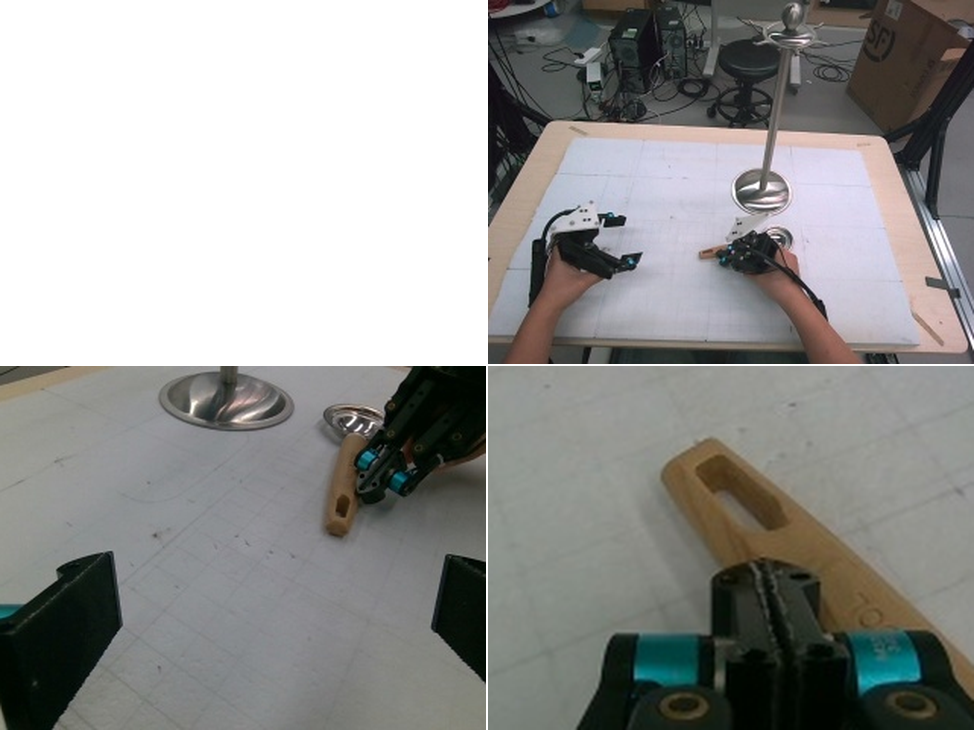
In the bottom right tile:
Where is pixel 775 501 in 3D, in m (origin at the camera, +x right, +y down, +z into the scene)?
(0.008, -0.008, 0.112)

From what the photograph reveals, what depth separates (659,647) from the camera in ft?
0.25

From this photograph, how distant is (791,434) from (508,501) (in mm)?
66

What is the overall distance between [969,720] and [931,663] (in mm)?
12

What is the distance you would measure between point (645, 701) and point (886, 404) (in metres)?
0.10

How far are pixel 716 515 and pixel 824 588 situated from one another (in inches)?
1.01

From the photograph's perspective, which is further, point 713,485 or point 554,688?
point 713,485

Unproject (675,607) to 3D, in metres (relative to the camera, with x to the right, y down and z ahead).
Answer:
(-0.011, 0.012, 0.117)

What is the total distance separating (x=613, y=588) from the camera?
11.9 centimetres

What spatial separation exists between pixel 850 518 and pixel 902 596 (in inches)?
0.82

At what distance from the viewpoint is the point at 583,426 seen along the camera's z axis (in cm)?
14.0

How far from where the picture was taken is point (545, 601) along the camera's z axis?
11.7cm

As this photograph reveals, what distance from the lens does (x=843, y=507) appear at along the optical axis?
12.9 cm

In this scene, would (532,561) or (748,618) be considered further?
(532,561)

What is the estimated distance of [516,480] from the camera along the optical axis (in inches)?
5.20

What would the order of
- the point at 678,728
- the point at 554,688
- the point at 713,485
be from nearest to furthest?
the point at 678,728 < the point at 554,688 < the point at 713,485

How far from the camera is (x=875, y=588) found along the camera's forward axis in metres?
0.10

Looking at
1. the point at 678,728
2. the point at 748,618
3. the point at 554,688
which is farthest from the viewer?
the point at 554,688

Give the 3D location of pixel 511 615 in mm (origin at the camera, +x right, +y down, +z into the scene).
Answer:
(-44, 14, 115)

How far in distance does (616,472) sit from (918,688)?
87 mm

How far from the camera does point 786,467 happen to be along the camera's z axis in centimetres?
13.5

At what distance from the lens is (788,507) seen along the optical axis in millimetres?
110

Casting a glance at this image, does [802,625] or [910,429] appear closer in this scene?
[802,625]
